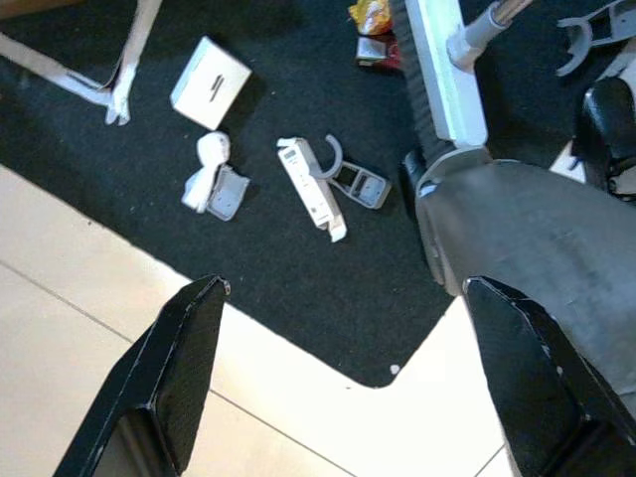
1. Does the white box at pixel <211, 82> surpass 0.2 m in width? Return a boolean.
false
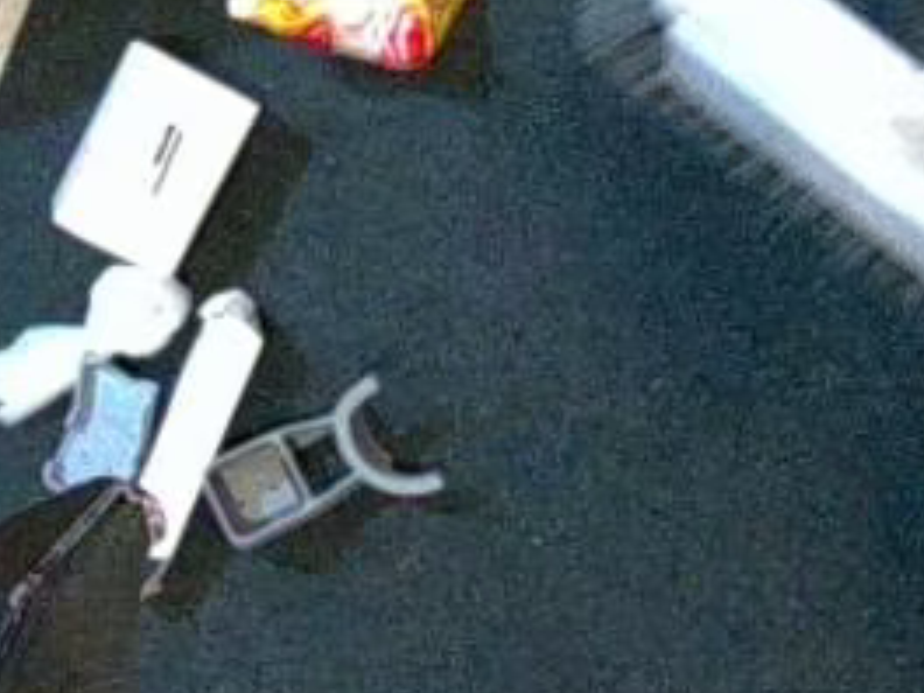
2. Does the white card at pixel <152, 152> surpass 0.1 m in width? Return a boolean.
false
